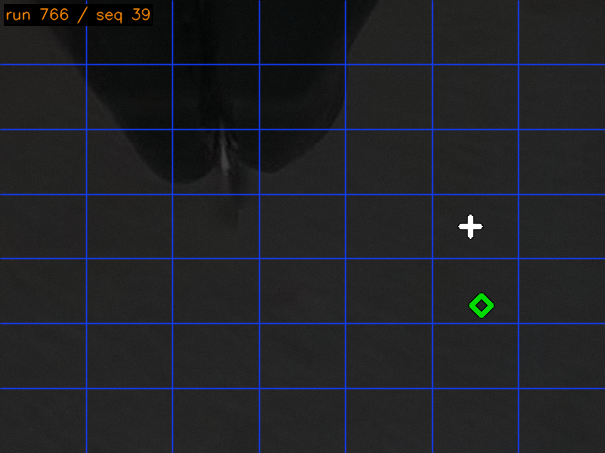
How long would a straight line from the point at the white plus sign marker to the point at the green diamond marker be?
18 mm

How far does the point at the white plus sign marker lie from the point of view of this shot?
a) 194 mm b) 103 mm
a)

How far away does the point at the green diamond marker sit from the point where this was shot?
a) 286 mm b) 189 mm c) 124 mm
b)

